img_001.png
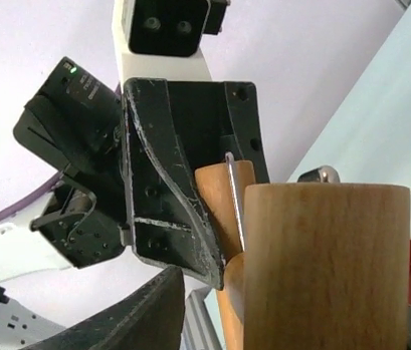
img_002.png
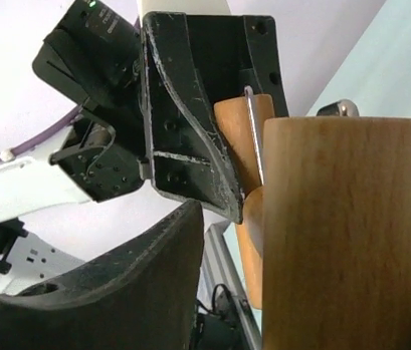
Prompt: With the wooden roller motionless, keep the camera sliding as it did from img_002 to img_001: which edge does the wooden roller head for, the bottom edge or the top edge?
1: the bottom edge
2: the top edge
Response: 1

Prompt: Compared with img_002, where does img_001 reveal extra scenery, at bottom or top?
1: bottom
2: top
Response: 2

